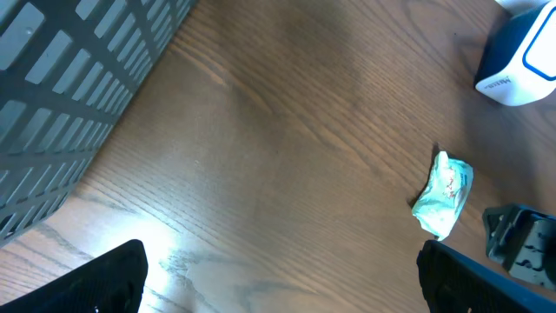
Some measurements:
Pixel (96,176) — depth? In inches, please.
12.5 in
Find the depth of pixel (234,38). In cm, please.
35.5 cm
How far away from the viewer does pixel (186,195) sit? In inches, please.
13.4 in
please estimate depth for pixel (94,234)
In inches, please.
12.5 in
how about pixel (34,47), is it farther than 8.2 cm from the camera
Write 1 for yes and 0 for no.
1
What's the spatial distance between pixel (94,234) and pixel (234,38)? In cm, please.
28.5 cm
